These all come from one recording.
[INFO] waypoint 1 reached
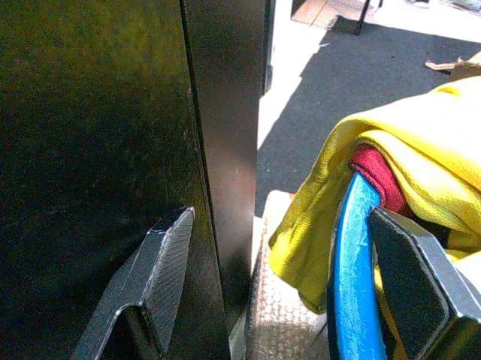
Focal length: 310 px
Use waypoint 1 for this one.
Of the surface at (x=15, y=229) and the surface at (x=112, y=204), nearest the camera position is the surface at (x=15, y=229).
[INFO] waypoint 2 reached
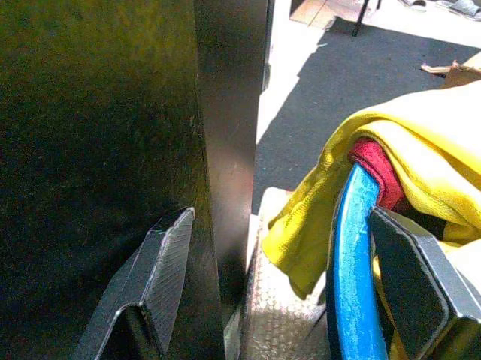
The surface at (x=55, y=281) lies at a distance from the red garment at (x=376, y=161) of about 0.112 m.
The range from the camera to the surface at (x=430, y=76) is 1.120 m.
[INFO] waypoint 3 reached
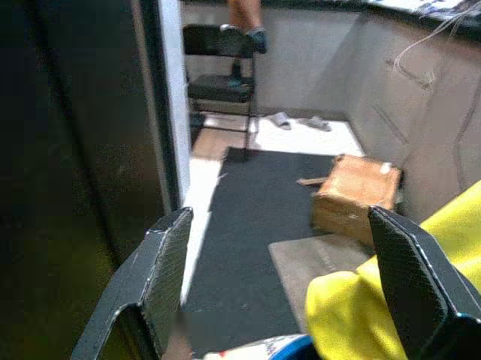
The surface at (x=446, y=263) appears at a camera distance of 0.074 m.
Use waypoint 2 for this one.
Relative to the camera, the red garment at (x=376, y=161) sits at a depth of 0.117 m.
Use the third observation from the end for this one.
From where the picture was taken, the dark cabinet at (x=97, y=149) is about 0.080 m away.
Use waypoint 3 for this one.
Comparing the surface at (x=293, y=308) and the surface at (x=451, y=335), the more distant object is the surface at (x=293, y=308).
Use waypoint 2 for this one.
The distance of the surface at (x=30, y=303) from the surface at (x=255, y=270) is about 0.438 m.
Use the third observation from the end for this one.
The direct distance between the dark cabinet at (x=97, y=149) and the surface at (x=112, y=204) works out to 0.019 m.
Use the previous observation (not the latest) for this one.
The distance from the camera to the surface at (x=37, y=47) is 0.059 m.
